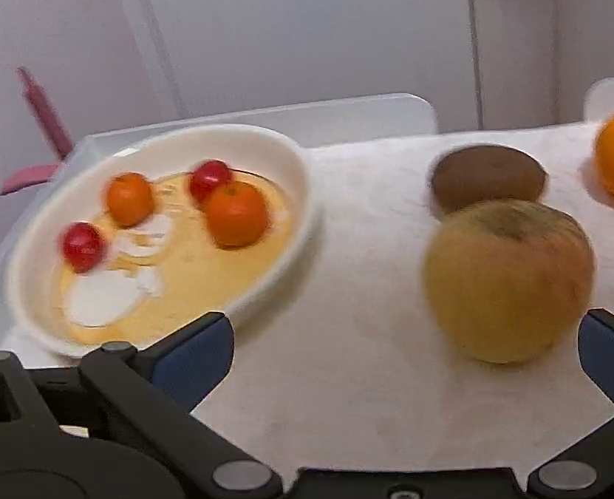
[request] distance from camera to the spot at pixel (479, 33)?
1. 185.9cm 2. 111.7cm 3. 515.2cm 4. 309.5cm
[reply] 2. 111.7cm
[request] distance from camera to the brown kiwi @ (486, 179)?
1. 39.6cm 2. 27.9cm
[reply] 2. 27.9cm
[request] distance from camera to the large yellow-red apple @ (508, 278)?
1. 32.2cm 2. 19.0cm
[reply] 2. 19.0cm
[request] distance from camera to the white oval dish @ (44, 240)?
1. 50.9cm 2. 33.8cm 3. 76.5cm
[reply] 2. 33.8cm
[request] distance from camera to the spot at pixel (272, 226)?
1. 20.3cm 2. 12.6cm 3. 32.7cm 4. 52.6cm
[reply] 3. 32.7cm
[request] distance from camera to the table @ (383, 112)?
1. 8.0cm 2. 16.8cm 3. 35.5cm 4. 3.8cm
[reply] 3. 35.5cm
